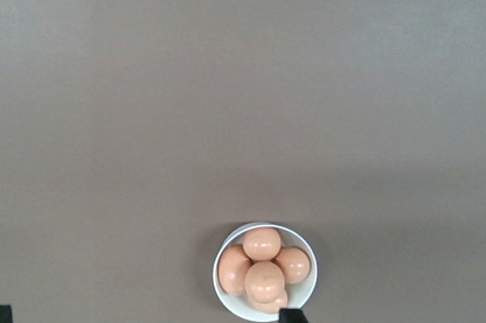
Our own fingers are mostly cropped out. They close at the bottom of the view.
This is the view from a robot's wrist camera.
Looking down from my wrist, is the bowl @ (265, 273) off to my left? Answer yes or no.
No
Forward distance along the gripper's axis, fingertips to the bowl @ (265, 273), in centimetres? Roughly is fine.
31 centimetres
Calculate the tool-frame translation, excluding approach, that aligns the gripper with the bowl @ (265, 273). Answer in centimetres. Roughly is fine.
Right: 11 centimetres, down: 11 centimetres
